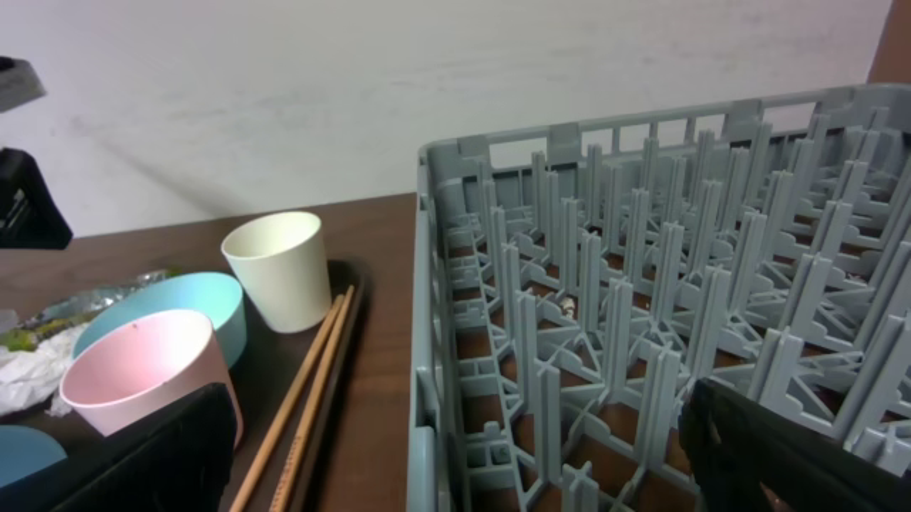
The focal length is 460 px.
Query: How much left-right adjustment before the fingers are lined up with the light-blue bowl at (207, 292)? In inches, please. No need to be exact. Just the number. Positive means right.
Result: -8
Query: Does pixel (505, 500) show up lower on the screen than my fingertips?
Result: yes
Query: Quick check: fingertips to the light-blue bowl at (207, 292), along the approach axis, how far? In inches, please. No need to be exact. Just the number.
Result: 10
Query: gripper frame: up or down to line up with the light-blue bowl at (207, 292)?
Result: down
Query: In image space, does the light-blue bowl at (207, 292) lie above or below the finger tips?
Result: above
